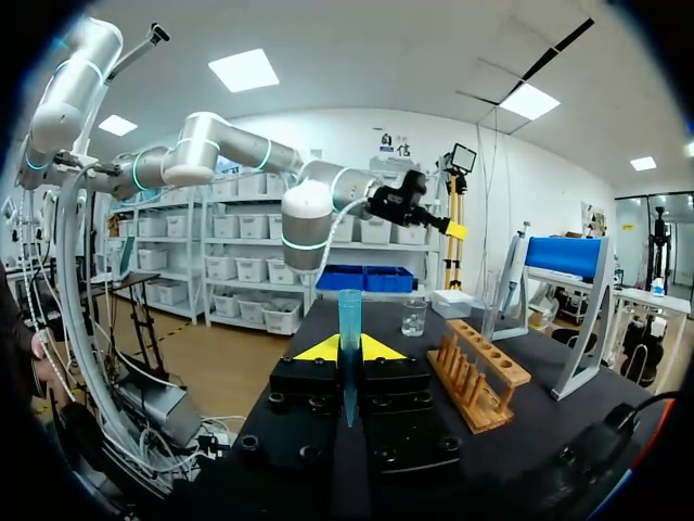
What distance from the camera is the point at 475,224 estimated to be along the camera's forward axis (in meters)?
2.500

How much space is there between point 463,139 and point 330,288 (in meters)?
2.450

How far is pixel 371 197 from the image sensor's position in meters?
0.438

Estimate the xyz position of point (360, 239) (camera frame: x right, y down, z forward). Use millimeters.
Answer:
(78, -124, 2033)

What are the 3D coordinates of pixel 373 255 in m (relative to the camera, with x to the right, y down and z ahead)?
(0.242, 0.025, 2.536)

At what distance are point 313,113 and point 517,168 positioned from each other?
287.4 centimetres

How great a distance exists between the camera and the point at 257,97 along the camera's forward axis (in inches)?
81.59

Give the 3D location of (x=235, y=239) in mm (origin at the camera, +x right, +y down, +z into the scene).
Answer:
(-1122, -135, 2016)

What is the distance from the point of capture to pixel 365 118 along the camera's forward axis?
96.02 inches

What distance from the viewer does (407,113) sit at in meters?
2.427

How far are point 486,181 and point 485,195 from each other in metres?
0.193

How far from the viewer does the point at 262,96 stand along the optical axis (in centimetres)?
206.9

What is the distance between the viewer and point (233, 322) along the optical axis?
2053 mm

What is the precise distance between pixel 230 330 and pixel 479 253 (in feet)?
9.813

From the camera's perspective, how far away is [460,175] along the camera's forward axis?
1903mm

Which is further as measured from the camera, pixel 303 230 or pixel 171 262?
pixel 171 262

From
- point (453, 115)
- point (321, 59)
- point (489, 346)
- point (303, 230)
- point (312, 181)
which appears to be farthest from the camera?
point (453, 115)

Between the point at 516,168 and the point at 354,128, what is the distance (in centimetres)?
232.1

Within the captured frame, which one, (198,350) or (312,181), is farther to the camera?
(198,350)

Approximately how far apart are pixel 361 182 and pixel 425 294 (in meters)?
1.770

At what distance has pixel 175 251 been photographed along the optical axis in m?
2.506

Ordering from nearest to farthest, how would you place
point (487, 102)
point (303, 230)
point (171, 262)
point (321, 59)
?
point (303, 230), point (321, 59), point (487, 102), point (171, 262)

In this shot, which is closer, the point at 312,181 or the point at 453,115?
the point at 312,181
